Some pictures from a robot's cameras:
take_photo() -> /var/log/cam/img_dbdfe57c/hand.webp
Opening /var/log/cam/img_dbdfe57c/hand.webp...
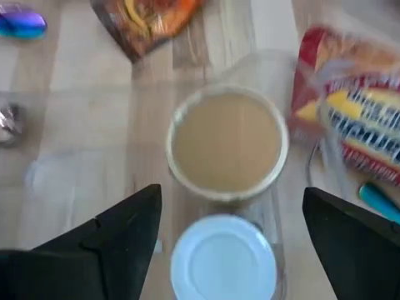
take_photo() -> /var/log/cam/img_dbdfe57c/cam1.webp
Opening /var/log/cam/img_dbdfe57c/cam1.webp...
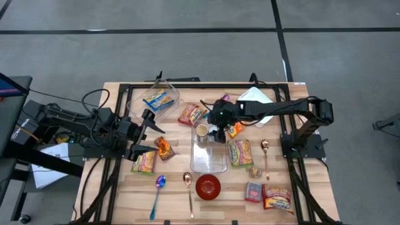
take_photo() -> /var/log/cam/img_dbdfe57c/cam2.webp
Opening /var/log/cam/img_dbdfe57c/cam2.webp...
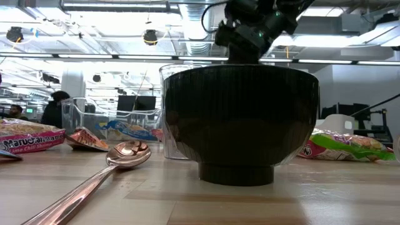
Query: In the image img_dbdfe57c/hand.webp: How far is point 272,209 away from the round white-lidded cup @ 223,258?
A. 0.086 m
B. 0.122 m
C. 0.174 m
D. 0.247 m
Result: B
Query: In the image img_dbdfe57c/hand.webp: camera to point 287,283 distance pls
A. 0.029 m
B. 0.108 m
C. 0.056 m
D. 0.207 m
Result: D
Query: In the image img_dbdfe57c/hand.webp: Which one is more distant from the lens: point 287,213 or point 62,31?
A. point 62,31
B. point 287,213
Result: A
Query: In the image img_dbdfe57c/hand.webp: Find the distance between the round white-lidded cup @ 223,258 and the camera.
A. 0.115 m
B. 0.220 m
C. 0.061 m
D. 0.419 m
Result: A
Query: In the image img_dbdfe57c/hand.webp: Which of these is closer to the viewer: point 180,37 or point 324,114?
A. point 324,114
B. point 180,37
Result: A
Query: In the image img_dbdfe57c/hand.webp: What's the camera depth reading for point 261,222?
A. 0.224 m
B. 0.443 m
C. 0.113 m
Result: A
